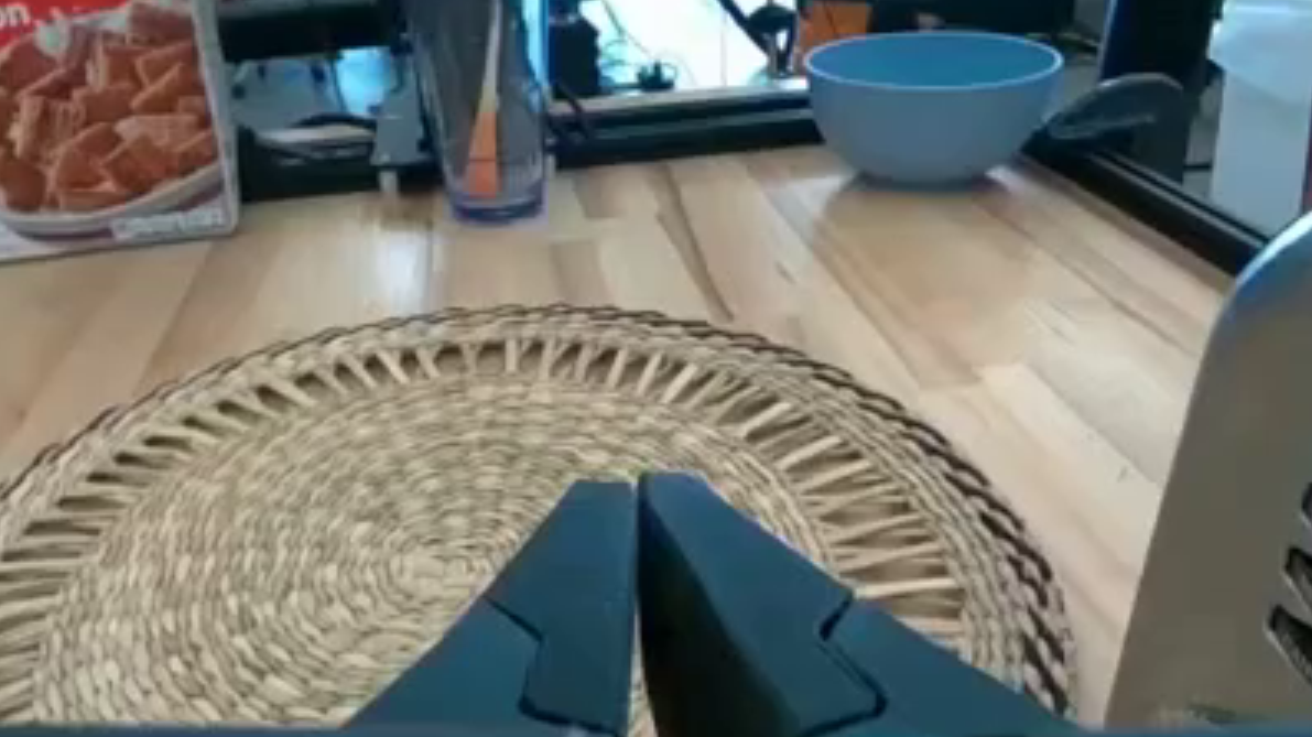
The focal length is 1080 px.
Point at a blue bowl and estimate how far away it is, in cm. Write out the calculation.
Pixel: (933, 97)
Edge pixels: (811, 107), (1049, 107)
Apparent size = 1049 - 811 = 238 px
Actual size: about 13.4 cm
Distance = focal length * actual size / apparent size = 1080 * 13.4 / 238 = 60.8 cm
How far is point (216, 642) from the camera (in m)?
0.318
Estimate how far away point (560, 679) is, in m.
0.064
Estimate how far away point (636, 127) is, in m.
0.751
